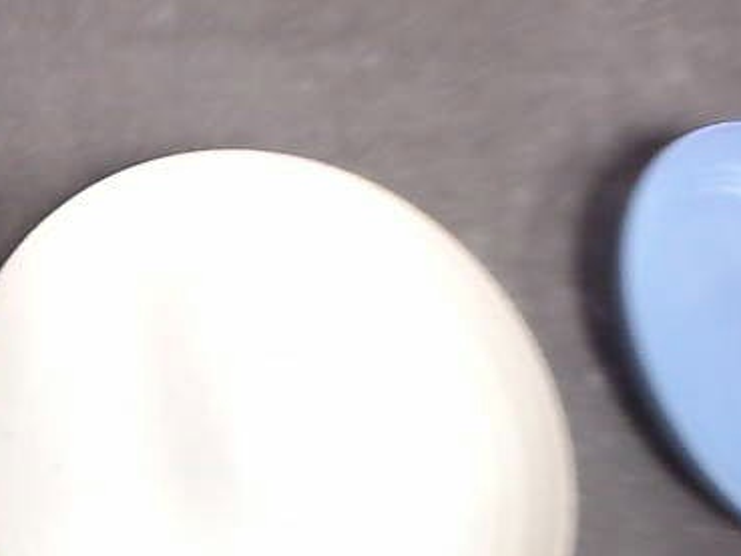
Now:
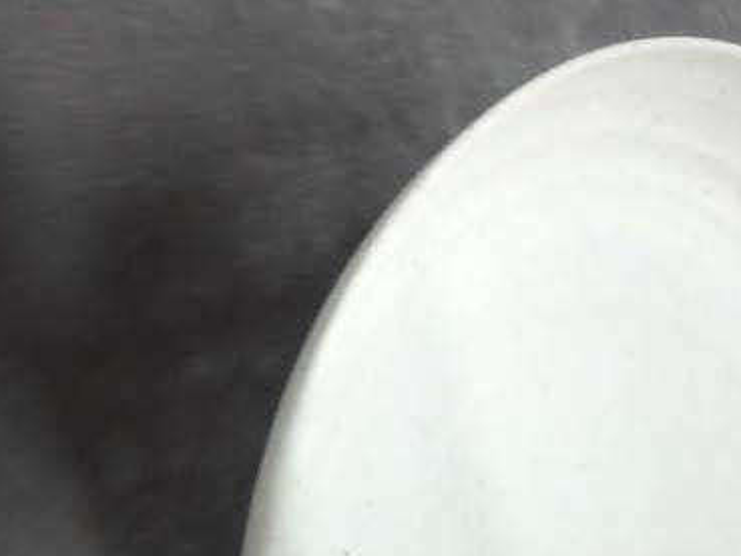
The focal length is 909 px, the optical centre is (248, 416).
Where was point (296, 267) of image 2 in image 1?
[588, 144]
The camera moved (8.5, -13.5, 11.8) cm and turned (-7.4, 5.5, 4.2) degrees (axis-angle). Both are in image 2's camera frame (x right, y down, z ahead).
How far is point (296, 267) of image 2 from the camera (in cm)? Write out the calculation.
In image 1: (588, 144)
Lens distortion: small
Corrected for the turn = (588, 144) rotated by (7.4, -5.5, -4.2) degrees = (481, -1)
Disparity in y = -1 − 267 = -268 px
Pixels from centre = -1 − 416 = -417 px
Depth = (focal length × move down − pixels from centre × move ahead) / disparity = (909 × (-13.5) − (-417) × 11.8) / (-268) = (-12271.5 − (-4920.6)) / (-268) = -7350.9 / (-268) = 27.4 cm
